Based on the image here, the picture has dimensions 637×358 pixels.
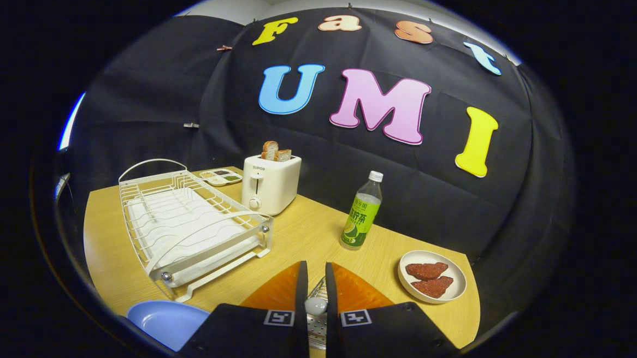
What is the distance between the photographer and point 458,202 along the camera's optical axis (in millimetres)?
514

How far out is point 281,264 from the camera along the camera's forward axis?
29.5cm

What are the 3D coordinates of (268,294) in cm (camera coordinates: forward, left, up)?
(8.1, 3.0, -7.7)

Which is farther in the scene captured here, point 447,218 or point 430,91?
point 447,218

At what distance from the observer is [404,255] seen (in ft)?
1.12

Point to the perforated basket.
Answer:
[317,327]

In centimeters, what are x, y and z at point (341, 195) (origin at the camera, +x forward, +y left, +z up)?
(65.3, -8.4, -6.8)

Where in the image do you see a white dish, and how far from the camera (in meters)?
[432, 276], 0.278 meters

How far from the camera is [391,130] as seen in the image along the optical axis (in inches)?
21.63

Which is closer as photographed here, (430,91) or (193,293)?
(193,293)

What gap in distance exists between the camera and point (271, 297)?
0.08 m

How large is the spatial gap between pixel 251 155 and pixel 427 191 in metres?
0.75

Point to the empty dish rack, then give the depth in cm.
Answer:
(194, 228), 31.5 cm

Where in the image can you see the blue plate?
(164, 320)

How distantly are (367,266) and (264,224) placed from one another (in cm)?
23.9

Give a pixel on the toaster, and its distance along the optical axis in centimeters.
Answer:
(269, 184), 42.3 centimeters

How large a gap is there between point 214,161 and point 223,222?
639 mm

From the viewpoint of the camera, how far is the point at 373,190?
1.179 feet

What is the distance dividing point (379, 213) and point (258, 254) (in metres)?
0.46

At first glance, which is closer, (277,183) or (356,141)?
(277,183)

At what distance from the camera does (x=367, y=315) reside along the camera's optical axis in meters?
0.06

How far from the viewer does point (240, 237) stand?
0.819 ft

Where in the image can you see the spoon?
[316,304]
